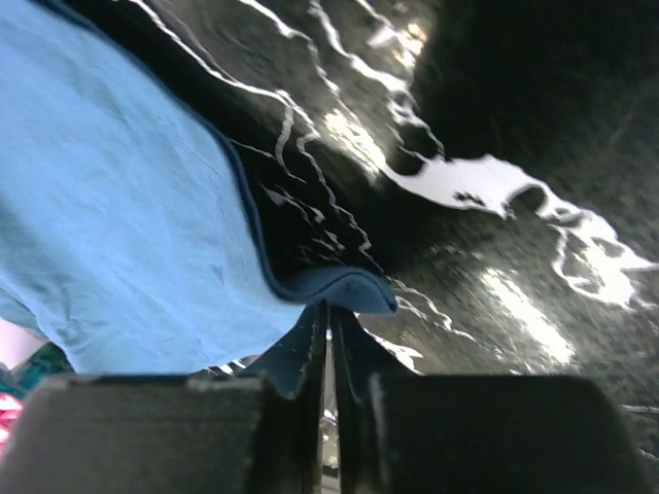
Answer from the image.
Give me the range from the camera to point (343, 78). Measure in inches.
Around 3.2 inches.

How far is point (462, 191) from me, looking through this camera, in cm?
Its depth is about 9.0 centimeters.

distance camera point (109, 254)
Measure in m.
Its depth is about 0.206 meters.

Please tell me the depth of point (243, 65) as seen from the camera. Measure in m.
0.089 meters from the camera.

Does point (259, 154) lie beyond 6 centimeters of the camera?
yes

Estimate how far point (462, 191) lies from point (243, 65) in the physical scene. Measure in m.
About 0.056 meters apart.

